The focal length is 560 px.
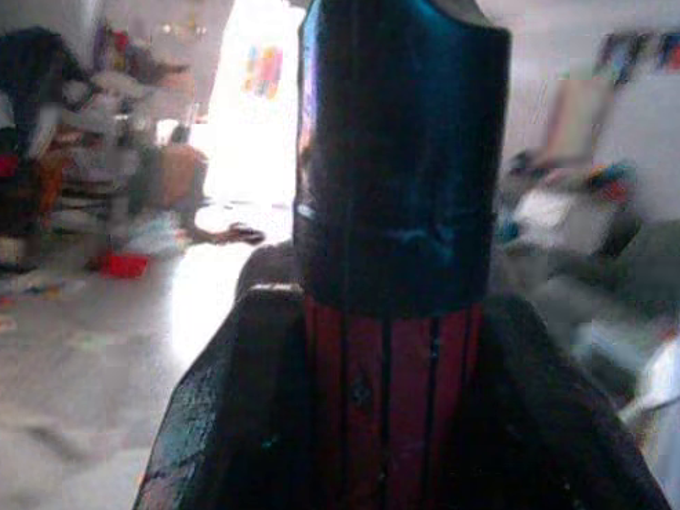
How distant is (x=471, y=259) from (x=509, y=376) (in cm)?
1.4

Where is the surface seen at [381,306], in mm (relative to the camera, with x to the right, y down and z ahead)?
(4, 5, 60)

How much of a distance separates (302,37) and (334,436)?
0.046 metres

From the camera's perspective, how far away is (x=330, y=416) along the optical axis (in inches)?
2.66

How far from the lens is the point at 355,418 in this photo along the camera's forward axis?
0.216ft

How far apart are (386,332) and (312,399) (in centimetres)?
1.4

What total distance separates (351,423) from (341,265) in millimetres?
19

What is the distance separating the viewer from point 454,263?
5.9 centimetres

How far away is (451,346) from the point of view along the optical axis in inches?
2.49

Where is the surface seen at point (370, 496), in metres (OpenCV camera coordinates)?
(0.004, 0.029, 0.070)

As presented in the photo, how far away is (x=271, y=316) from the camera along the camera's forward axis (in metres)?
0.070

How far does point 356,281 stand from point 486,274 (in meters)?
0.015

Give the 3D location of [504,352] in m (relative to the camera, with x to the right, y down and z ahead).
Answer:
(0.019, 0.011, 0.066)

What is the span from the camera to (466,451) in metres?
0.068

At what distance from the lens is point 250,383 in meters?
0.061

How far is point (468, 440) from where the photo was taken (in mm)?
67

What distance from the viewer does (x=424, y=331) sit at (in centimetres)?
6.1
